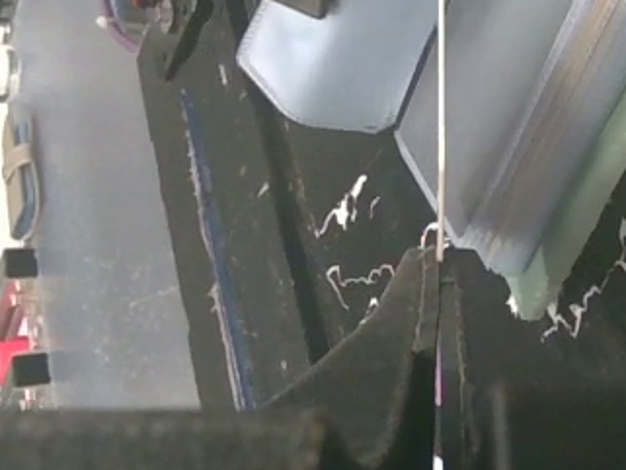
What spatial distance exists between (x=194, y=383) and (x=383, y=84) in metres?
0.28

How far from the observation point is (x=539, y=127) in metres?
0.18

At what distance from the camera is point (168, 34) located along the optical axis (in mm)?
475

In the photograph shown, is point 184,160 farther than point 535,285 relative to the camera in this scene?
Yes

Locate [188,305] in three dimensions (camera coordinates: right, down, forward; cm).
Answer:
(-6.3, 3.6, 46.6)

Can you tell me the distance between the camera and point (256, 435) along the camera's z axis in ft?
0.12

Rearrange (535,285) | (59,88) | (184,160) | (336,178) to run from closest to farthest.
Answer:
1. (535,285)
2. (336,178)
3. (184,160)
4. (59,88)

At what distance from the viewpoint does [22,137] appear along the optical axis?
88.4 cm

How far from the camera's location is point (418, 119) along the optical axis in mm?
232

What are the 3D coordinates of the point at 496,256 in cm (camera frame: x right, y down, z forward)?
(4.5, 0.5, 20.3)

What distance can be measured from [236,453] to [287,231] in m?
0.33

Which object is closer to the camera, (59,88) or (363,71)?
(363,71)

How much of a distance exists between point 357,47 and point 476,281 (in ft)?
0.36

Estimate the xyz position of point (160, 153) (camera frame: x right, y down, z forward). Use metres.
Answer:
(-0.085, -0.049, 0.507)

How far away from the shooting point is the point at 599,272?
0.20m

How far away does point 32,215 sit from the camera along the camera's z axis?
86.7 cm

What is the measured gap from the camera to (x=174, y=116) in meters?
0.48

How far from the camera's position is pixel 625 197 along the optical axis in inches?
7.43

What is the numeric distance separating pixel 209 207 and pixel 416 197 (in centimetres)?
19.2

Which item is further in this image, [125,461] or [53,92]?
[53,92]

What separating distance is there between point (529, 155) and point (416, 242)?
8.6cm

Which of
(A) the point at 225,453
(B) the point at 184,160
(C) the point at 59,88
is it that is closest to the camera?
(A) the point at 225,453

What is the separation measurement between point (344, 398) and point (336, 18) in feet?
0.47
